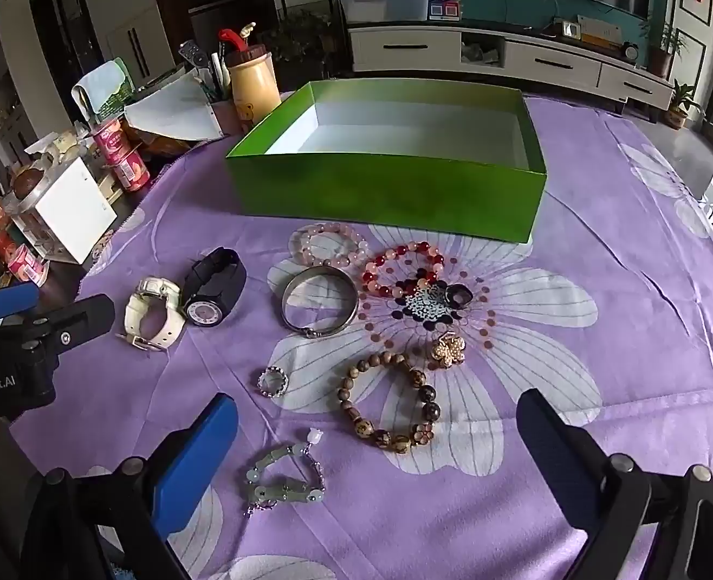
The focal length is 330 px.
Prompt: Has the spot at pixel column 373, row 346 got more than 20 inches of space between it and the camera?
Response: No.

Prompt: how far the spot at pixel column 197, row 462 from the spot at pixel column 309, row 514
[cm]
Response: 12 centimeters.

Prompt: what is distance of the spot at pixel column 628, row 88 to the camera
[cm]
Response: 120 centimeters.

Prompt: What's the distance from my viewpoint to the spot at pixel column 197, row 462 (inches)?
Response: 3 inches.

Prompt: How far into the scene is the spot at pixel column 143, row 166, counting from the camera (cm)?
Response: 44 centimeters.

